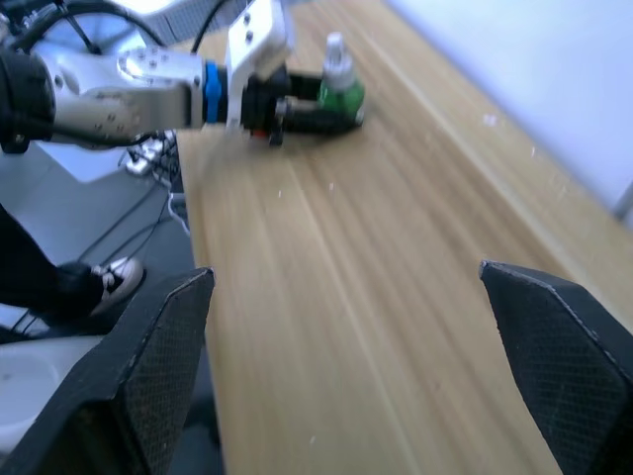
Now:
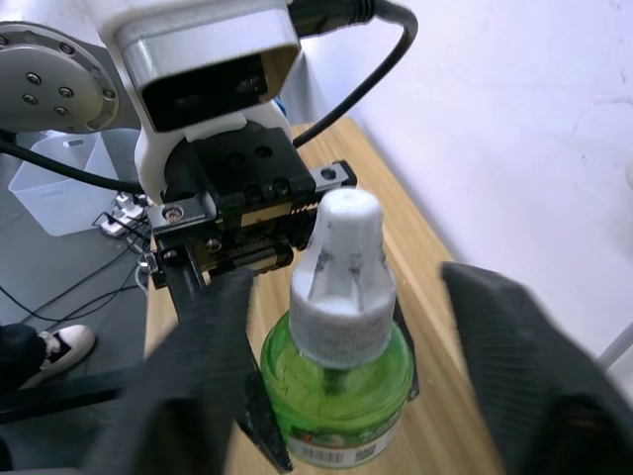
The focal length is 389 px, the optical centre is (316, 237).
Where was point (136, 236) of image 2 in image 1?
[162, 169]
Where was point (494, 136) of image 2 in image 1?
out of view
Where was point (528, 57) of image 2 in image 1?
out of view
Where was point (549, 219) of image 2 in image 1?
[594, 30]
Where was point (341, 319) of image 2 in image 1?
moved
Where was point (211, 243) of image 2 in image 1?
moved
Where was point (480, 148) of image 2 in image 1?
out of view
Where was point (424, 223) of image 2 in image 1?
[451, 78]
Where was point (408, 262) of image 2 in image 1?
[438, 118]
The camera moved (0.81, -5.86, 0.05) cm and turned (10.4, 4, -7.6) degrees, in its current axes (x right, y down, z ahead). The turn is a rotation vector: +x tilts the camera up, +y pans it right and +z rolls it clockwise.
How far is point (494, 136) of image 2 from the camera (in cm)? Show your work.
Same point in image 1: out of view, so can't triangulate
Depth by eye ~ 37.3 cm
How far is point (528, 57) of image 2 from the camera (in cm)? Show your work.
Same point in image 1: out of view, so can't triangulate
Depth by eye ~ 31.4 cm
